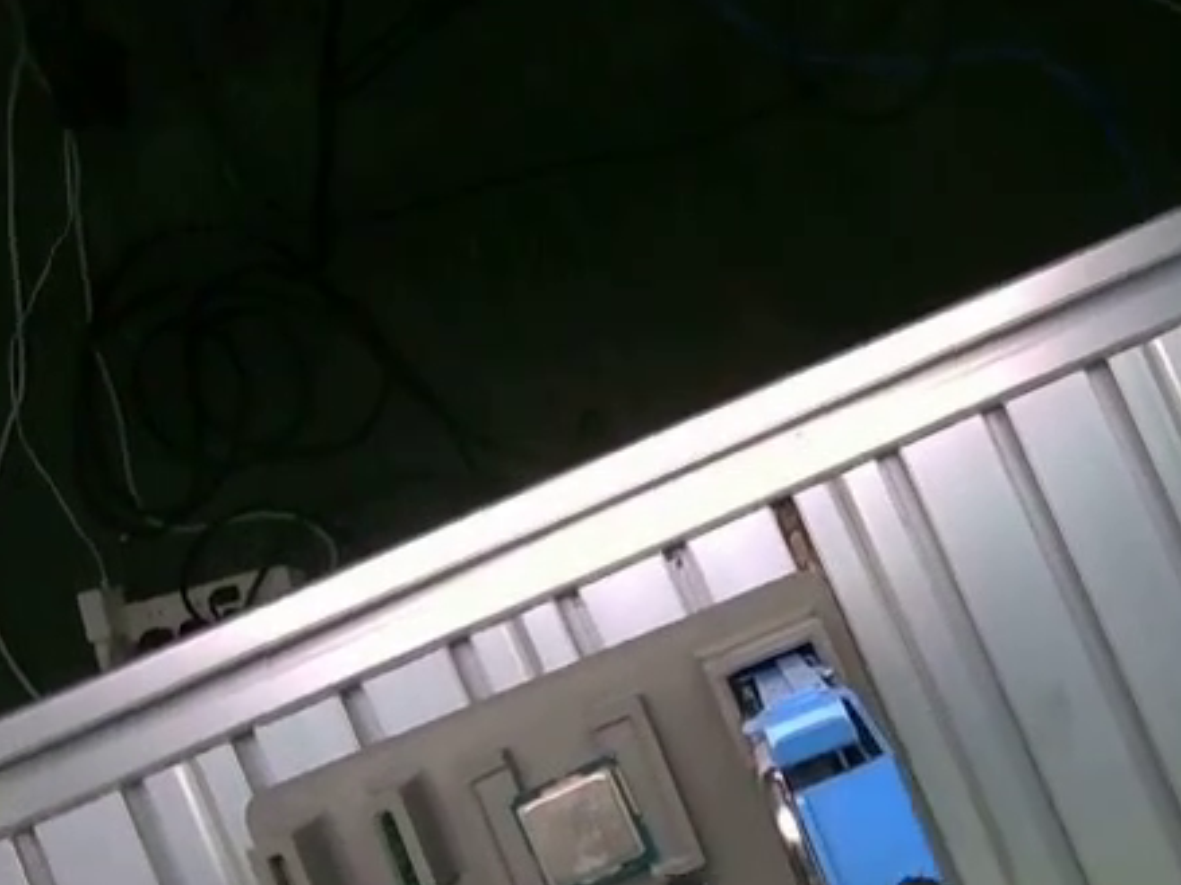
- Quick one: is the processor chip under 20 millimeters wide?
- No.
